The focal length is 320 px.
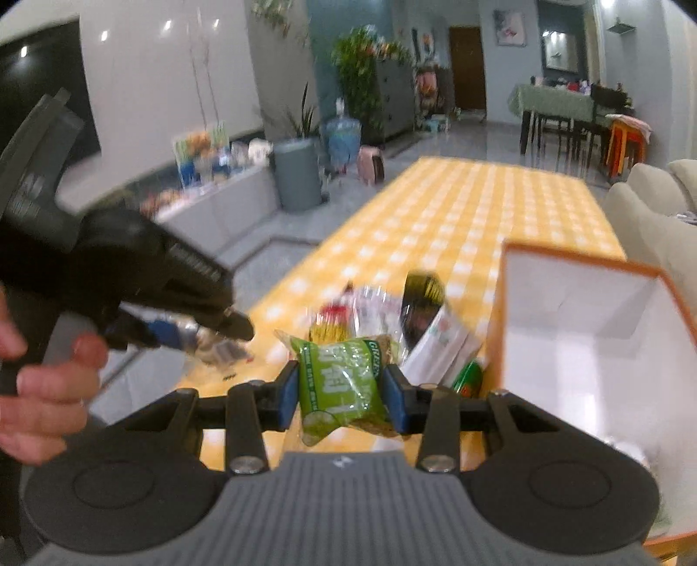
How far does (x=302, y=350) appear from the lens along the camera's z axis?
0.437 feet

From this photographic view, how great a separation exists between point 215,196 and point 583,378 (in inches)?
61.70

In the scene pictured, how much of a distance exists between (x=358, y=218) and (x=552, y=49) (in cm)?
498.7

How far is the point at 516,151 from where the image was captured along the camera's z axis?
2778 mm

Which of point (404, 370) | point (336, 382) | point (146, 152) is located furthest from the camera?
point (146, 152)

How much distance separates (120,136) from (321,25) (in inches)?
79.46

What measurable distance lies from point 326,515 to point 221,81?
2.063 m

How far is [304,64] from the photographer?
6.807 ft

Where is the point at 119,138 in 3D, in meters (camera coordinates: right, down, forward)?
(-1.037, -0.699, 1.108)

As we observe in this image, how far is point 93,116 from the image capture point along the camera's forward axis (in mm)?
891

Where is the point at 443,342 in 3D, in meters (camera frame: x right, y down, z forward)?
(0.101, 0.053, 0.323)

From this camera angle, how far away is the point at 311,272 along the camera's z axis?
1.664 feet

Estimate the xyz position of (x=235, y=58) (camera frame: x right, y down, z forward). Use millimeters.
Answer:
(-668, -1418, 1540)

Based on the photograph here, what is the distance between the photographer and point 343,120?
7.956ft

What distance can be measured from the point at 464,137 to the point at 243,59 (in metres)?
2.734

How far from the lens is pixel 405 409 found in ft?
0.297

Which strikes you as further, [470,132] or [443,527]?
[470,132]

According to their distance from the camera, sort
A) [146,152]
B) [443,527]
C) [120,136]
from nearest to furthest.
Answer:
[443,527] → [120,136] → [146,152]

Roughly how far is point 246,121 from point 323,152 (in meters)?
0.907

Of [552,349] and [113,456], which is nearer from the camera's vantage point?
[113,456]

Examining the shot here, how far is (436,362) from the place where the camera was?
305 millimetres

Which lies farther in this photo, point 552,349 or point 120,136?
point 120,136

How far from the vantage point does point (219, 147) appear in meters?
1.607
